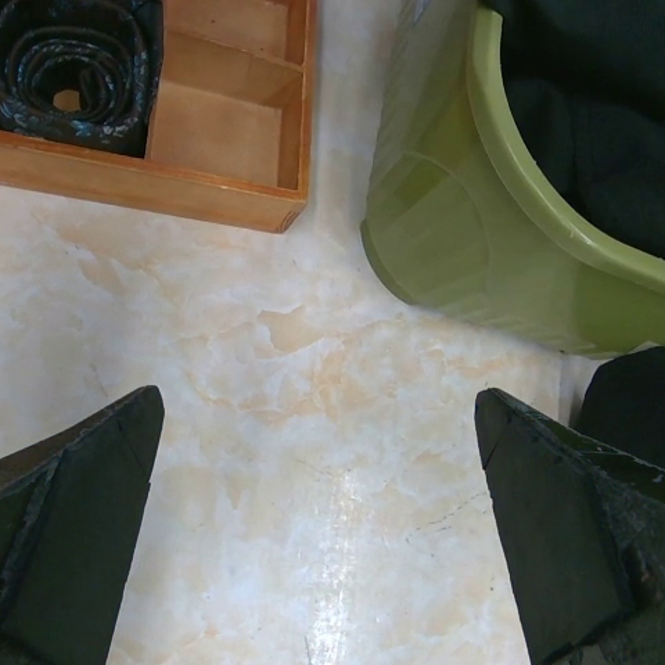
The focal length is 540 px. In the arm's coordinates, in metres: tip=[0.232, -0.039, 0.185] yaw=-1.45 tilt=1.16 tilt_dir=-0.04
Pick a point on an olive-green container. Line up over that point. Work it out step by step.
Olive-green container: at (470, 236)
Going straight down, the gripper lands at: (218, 441)
Error right in the picture ≈ 0.098 m
Error up in the picture ≈ 0.092 m
Picture right, in the arm's axes = (cos(yaw), sin(yaw)) = (cos(-1.45), sin(-1.45)) = (0.121, -0.993)
Picture up, in the arm's axes = (-sin(yaw), cos(yaw)) = (0.993, 0.121)
Move = error right × picture right + error up × picture up = 0.098 × (0.121, -0.993) + 0.092 × (0.993, 0.121) = (0.103, -0.086) m
Goal = tip + move = (0.232, -0.039) + (0.103, -0.086) = (0.335, -0.125) m
Length of the move = √(0.103² + (-0.086)²) = 0.134 m
Already lined up (within 0.02 m)? 0.134 ≥ 0.02, so no
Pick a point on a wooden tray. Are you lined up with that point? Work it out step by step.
Wooden tray: at (230, 132)
Going straight down, the gripper lands at: (218, 441)
Error right in the picture ≈ -0.005 m (measured in the arm's xy plane; from this camera angle, the point appears right of the landing spot)
Error up in the picture ≈ 0.194 m
Picture right, in the arm's axes = (cos(yaw), sin(yaw)) = (cos(-1.45), sin(-1.45)) = (0.121, -0.993)
Picture up, in the arm's axes = (-sin(yaw), cos(yaw)) = (0.993, 0.121)
Move = error right × picture right + error up × picture up = -0.005 × (0.121, -0.993) + 0.194 × (0.993, 0.121) = (0.192, 0.028) m
Goal = tip + move = (0.232, -0.039) + (0.192, 0.028) = (0.424, -0.011) m
Length of the move = √(0.192² + 0.028²) = 0.194 m
Lined up (within 0.02 m)? 0.194 ≥ 0.02, so no
